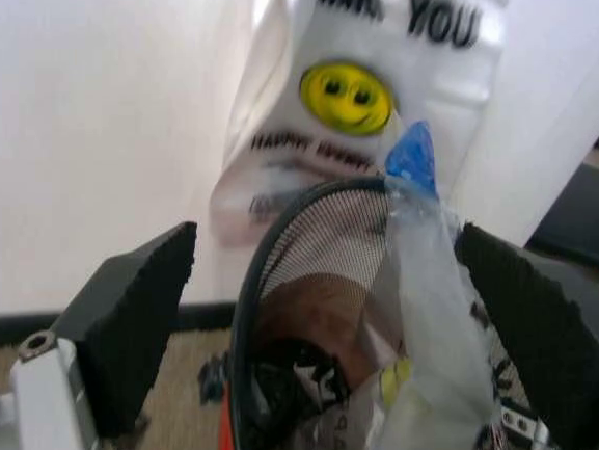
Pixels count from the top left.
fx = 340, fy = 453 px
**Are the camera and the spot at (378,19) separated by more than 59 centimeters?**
No.

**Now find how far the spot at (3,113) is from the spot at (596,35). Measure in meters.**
0.747 meters.

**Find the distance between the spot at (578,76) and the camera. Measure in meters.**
0.510 meters.

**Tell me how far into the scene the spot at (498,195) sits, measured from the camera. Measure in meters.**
0.609 meters.

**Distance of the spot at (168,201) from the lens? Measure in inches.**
17.8 inches.

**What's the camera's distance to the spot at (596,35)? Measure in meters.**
0.480 meters.

